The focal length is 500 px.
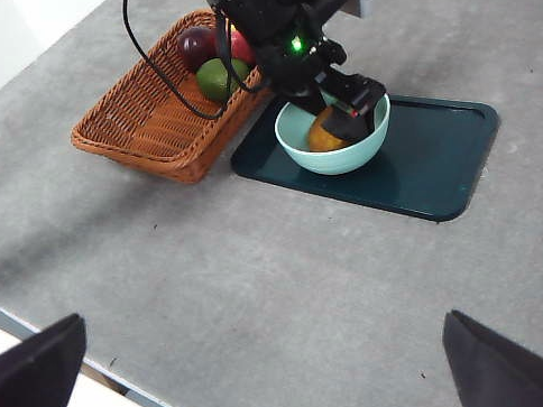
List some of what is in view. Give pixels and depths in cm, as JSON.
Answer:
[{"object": "bowl", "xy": [329, 158], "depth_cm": 49.6}, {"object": "fruit", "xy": [324, 136], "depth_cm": 52.3}]

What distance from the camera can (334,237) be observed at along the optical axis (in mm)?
499

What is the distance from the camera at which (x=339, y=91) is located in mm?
481

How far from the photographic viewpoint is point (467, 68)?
61.0cm

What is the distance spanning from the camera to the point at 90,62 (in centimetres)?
85.7

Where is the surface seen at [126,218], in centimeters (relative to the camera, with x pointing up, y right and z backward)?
(-1.7, -17.0, -58.9)

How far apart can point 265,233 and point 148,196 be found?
0.17 m

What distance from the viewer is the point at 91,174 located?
65.9 cm

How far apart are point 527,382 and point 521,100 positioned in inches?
21.17

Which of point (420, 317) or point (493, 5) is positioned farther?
point (493, 5)

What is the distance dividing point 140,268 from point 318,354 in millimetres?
216

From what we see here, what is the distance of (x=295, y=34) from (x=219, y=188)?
21.1cm

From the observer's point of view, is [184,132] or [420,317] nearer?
[420,317]

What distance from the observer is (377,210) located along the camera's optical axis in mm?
507

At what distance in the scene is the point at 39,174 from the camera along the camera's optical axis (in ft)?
2.25

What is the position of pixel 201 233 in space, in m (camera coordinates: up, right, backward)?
(-0.033, -0.076, -0.544)

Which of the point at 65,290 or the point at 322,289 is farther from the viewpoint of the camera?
the point at 65,290

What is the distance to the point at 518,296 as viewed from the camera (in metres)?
0.41
